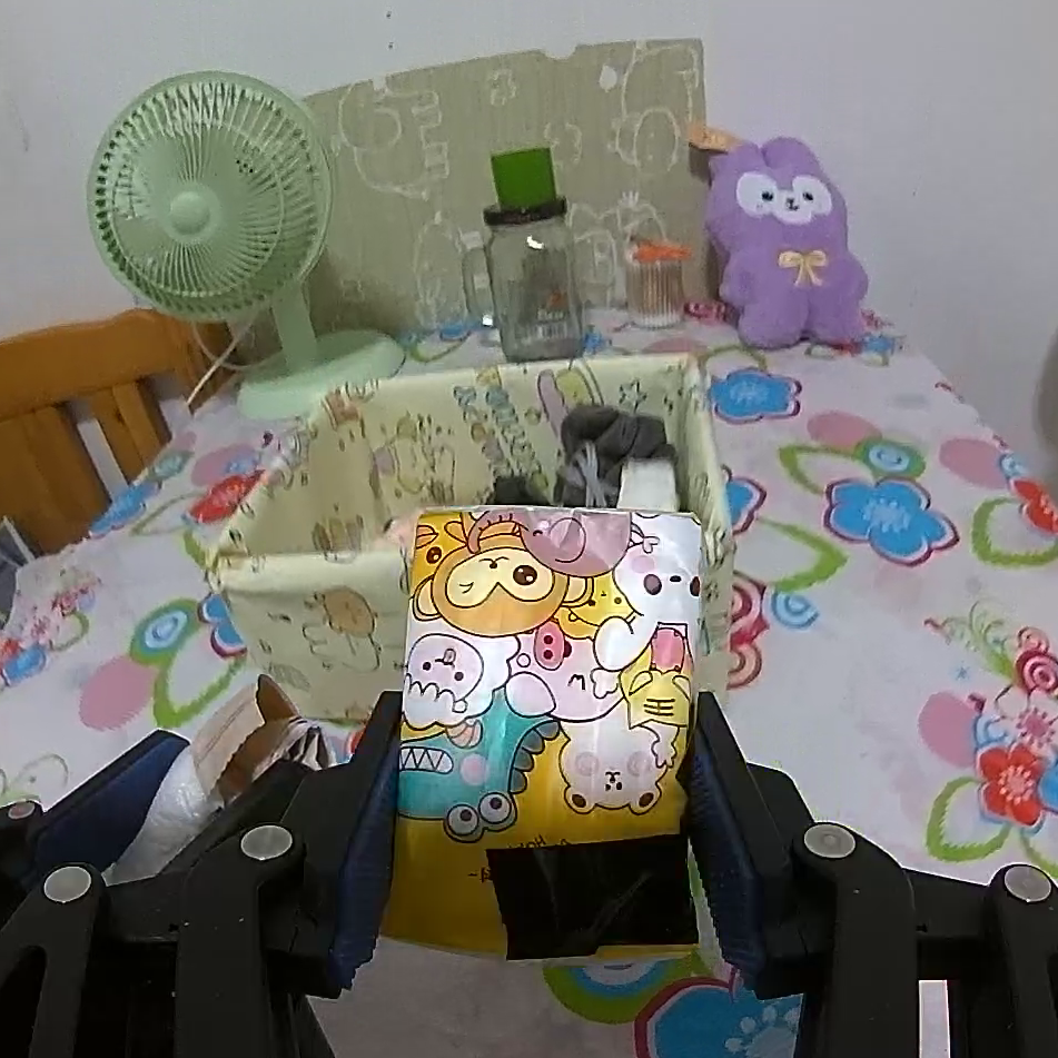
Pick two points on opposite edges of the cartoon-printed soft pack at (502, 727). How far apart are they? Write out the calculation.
True size ≈ 4.3 cm
Endpoints: (402, 721), (685, 740)
Size in pixels = √((685 - 402)² + (740 - 721)²) = 284 px
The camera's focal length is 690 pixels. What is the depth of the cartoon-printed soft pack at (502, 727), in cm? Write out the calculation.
Distance = focal length × true size / size in pixels = 690 × 4.3 / 284 = 10.4 cm
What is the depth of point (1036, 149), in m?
0.531
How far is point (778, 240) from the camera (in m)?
0.530
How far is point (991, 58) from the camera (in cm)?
47.9
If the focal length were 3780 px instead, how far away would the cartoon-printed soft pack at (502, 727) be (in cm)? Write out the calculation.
Distance = focal length × true size / size in pixels = 3780 × 4.3 / 284 = 57.2 cm
